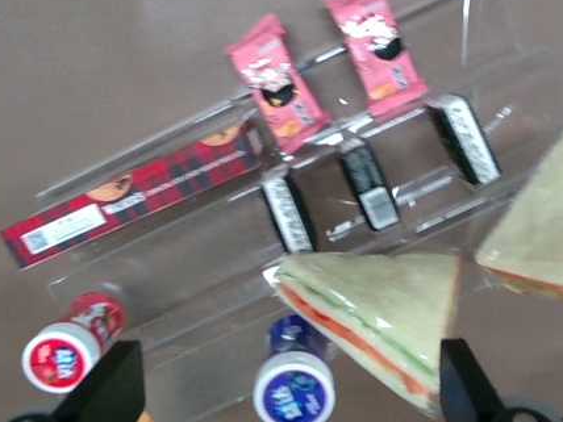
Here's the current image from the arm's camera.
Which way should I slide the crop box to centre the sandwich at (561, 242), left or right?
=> right
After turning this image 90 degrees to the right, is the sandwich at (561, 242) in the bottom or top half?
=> bottom
